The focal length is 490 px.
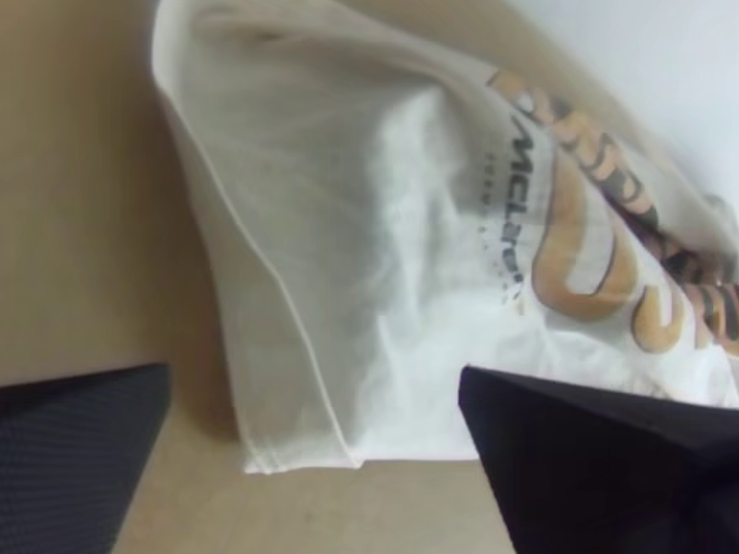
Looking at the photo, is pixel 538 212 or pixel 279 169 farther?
pixel 538 212

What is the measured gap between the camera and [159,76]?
0.173 meters

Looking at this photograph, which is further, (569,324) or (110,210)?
(569,324)

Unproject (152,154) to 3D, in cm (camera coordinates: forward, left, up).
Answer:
(17.4, 8.3, 4.7)

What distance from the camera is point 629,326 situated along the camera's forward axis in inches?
8.63

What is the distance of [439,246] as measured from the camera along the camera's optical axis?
7.14 inches

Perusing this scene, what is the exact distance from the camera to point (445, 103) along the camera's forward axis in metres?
0.173

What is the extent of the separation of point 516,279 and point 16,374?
19.3cm

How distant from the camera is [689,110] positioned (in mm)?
603

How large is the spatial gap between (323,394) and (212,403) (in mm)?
39

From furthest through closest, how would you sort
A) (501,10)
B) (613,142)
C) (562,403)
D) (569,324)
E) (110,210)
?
(501,10), (613,142), (569,324), (110,210), (562,403)

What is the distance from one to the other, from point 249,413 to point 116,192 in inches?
3.66

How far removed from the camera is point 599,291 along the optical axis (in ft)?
0.688

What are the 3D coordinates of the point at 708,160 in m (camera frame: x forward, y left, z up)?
(0.675, -0.581, 0.185)

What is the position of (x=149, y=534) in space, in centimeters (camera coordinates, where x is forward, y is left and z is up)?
(13.1, 6.8, -8.4)

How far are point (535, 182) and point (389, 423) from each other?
11.1 centimetres

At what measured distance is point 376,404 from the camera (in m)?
0.162

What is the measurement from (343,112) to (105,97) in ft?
0.322

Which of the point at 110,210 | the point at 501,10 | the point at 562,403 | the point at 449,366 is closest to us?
the point at 562,403

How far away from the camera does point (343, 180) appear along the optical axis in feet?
0.534

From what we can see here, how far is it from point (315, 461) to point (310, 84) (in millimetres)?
131

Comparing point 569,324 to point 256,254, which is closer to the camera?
point 256,254

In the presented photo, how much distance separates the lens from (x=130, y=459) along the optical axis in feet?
0.270
